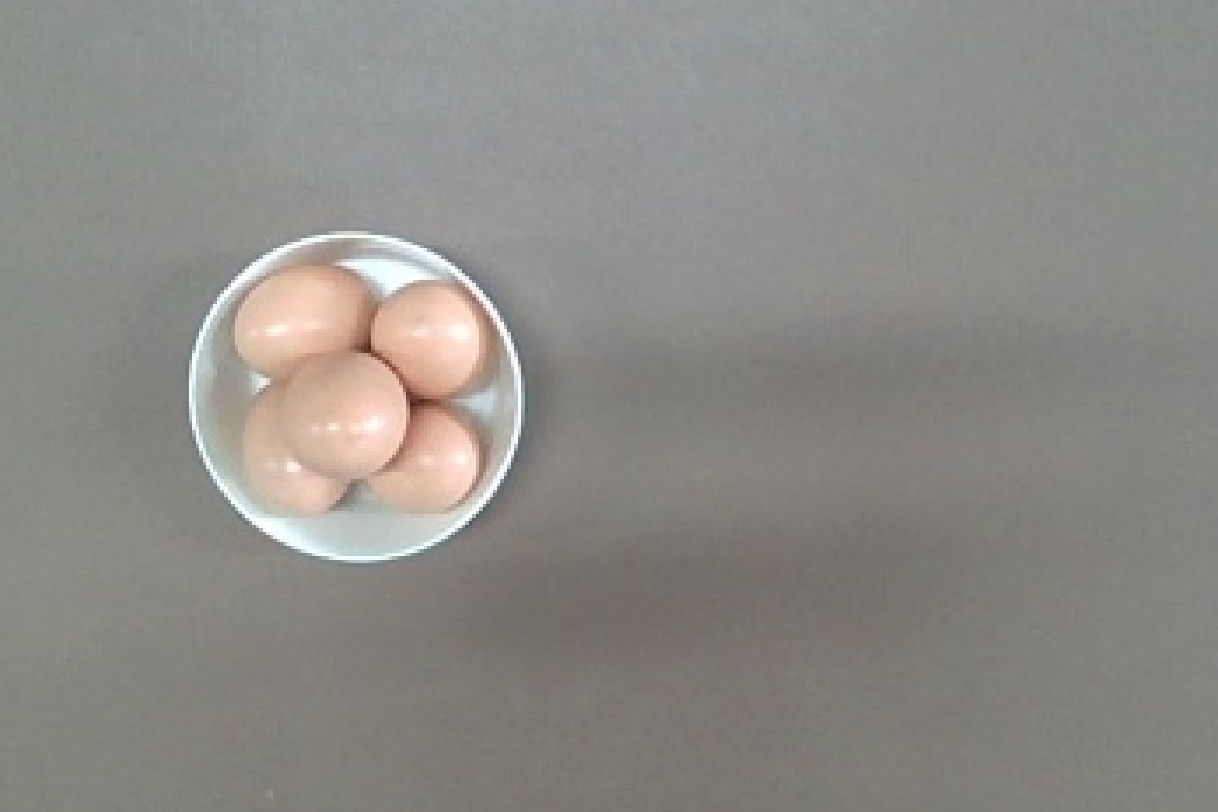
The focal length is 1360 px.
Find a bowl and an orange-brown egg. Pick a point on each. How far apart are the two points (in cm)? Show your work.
Bowl: at (358, 530), depth ≈ 50.0 cm
Orange-brown egg: at (428, 330), depth ≈ 47.4 cm
Difference across the image ≈ 7.8 cm
Depth difference = 50.0 − 47.4 = 2.6 cm
Total distance = √(difference across the image² + depth difference²) = √(7.8² + 2.6²) = 8.2 cm
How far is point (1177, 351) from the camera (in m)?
0.520
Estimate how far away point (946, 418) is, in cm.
52.5
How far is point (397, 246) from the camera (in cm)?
48.8
